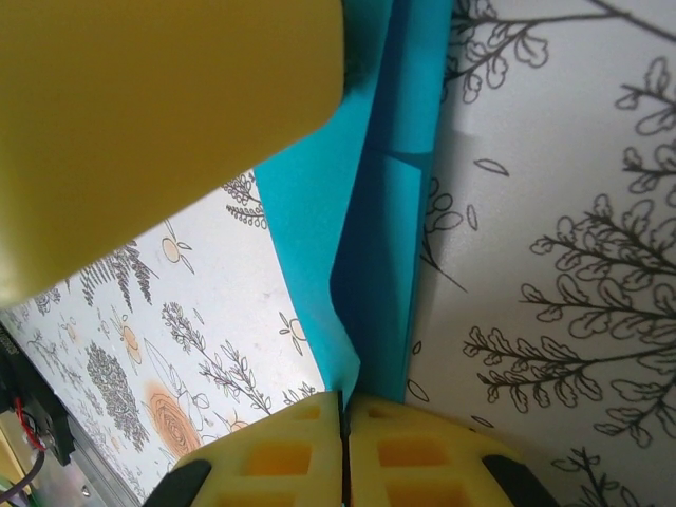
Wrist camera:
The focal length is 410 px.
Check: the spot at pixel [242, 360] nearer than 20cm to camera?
Yep.
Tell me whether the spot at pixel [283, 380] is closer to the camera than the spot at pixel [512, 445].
Nope.
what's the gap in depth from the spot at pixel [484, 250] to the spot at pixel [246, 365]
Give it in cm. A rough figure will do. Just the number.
5
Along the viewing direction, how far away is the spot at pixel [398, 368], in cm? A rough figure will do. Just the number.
8
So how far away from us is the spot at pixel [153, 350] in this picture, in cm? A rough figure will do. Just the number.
16
